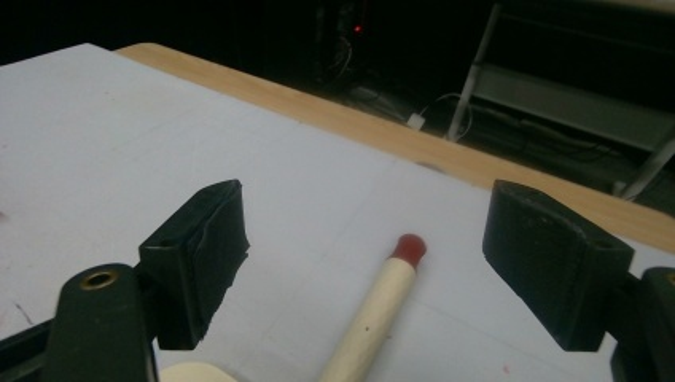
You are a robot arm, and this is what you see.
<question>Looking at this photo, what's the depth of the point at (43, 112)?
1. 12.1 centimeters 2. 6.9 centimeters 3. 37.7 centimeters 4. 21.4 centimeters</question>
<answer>3</answer>
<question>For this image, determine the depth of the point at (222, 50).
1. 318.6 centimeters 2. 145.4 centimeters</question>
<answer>2</answer>
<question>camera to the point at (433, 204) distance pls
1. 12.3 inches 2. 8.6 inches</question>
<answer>1</answer>
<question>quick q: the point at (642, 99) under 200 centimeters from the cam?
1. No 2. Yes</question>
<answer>2</answer>
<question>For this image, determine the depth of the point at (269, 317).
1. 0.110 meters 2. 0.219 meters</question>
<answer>2</answer>
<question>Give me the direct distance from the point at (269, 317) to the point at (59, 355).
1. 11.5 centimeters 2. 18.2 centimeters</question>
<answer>2</answer>
